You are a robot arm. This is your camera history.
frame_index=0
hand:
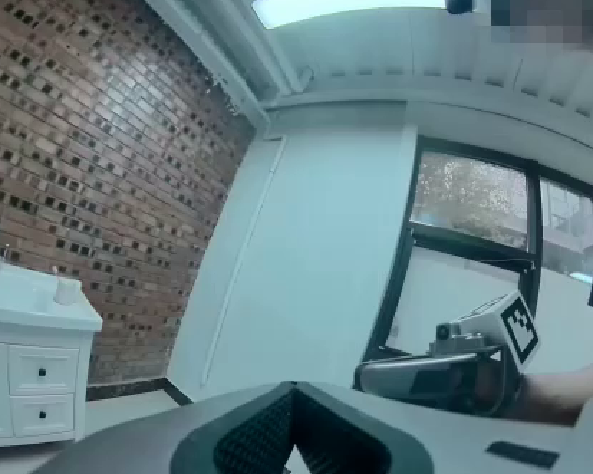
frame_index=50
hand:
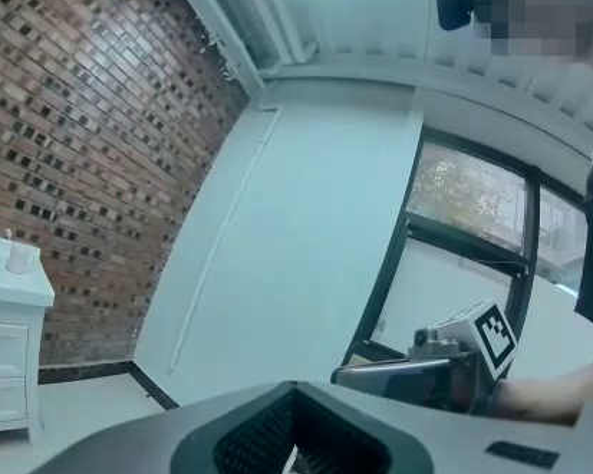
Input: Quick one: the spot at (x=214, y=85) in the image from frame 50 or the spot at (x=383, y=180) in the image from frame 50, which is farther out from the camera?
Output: The spot at (x=214, y=85) in the image from frame 50.
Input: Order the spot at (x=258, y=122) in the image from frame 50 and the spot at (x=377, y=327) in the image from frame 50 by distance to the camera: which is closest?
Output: The spot at (x=377, y=327) in the image from frame 50.
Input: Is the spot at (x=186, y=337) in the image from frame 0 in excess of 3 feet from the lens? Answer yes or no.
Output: Yes.
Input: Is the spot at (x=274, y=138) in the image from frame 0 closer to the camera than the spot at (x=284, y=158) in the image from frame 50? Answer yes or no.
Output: No.
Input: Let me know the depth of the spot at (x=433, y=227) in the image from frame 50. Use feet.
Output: ~4.1 feet.
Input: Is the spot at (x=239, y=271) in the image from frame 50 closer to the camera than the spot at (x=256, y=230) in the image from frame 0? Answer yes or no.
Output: Yes.
